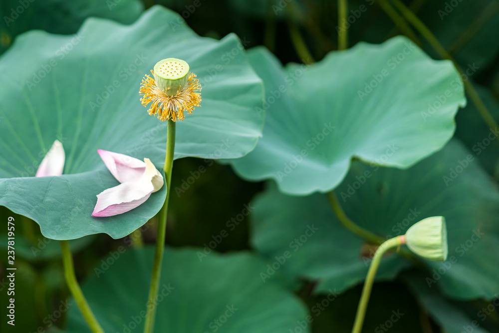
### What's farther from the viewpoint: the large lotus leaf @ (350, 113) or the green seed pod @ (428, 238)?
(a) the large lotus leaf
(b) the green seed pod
a

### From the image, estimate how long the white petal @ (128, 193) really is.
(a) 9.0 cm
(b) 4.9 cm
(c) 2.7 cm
a

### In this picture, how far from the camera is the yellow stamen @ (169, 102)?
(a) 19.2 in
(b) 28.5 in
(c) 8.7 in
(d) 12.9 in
b

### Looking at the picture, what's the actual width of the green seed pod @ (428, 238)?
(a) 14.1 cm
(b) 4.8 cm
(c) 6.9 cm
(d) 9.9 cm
b

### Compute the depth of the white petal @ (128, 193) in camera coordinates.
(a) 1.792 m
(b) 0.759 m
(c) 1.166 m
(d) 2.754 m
b

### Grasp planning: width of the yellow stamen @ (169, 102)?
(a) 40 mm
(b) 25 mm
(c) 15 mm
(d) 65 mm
d

